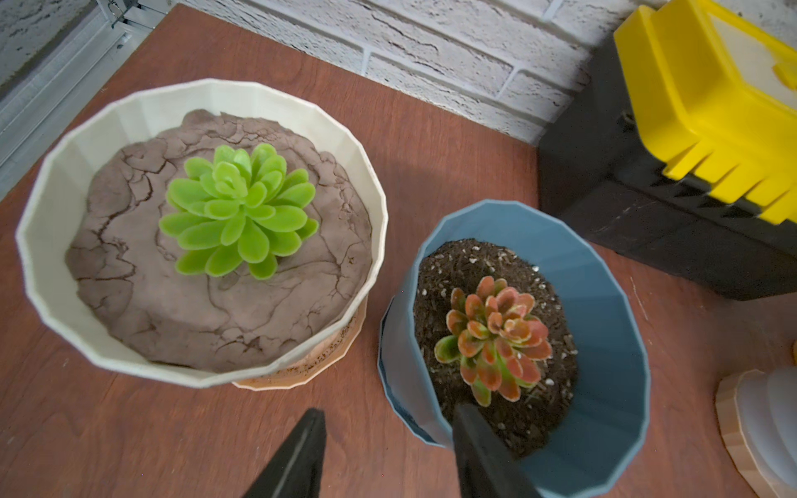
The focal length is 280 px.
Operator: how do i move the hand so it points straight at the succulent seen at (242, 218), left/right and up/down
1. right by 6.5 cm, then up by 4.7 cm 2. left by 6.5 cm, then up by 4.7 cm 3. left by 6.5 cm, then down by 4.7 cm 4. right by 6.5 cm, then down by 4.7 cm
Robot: 2
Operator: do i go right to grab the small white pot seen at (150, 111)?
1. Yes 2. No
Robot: 2
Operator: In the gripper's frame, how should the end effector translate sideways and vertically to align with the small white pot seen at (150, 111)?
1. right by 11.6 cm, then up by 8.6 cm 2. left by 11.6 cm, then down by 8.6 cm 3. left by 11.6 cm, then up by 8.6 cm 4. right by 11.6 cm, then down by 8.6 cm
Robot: 3
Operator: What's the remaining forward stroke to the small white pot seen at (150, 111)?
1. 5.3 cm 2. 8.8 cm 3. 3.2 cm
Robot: 2
